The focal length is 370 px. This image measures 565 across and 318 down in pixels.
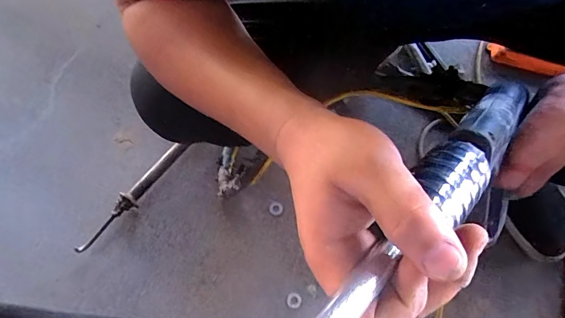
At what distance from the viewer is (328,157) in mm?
201

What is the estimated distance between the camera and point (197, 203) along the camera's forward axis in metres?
0.665

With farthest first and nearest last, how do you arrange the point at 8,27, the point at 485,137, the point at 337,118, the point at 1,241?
the point at 8,27 > the point at 1,241 > the point at 485,137 > the point at 337,118

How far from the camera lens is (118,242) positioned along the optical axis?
0.640 m

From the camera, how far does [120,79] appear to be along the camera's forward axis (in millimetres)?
754

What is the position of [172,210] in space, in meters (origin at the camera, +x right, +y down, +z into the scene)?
(-0.195, 0.092, 0.661)

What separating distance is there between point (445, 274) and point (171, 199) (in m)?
0.573

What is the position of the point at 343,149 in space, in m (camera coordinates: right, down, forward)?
(0.032, -0.005, 0.198)

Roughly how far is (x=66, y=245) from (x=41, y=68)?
380mm

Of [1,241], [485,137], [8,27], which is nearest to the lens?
[485,137]

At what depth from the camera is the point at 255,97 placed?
0.857 feet

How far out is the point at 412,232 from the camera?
168 millimetres

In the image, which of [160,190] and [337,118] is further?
[160,190]

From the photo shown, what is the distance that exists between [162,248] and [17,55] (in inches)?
20.38

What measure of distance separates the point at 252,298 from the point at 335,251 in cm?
46.5

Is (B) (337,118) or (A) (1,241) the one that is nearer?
(B) (337,118)

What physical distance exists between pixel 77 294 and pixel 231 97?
0.509 metres

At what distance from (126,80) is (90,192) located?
0.236 m

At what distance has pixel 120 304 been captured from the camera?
1.945ft

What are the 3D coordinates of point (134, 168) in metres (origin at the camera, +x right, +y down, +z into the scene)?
(-0.277, 0.017, 0.698)

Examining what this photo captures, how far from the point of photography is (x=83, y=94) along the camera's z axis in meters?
0.746

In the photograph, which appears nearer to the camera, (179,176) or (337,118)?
(337,118)

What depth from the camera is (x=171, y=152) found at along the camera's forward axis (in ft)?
2.204
